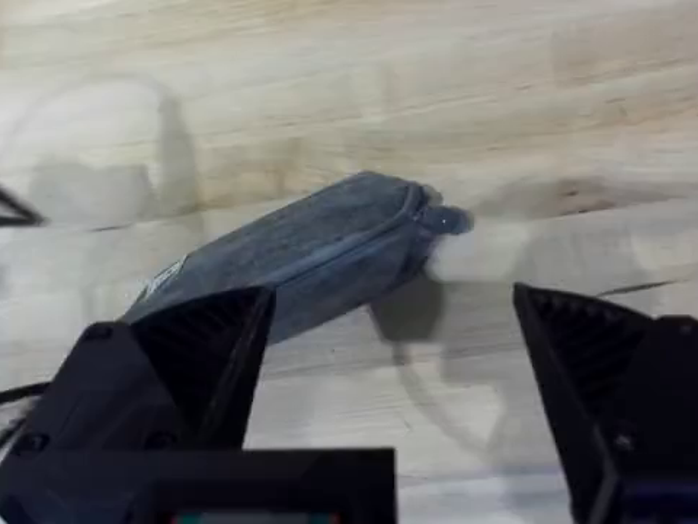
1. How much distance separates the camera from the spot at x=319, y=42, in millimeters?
413
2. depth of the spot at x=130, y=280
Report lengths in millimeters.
442
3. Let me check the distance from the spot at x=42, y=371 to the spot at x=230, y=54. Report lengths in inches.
11.8
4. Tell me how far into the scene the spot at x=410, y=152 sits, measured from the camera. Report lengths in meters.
0.397
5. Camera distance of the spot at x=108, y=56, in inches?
17.8
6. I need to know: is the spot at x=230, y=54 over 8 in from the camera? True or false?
True
